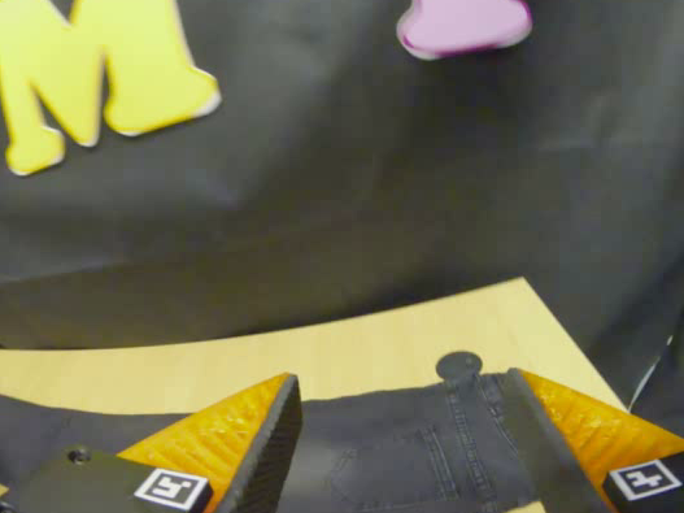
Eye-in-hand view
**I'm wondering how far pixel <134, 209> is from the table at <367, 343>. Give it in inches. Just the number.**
14.6

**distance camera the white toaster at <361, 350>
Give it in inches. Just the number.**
not visible

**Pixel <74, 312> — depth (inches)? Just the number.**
22.8

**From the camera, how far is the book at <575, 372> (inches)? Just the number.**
not in the image

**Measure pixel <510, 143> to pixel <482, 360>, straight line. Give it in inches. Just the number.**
12.2

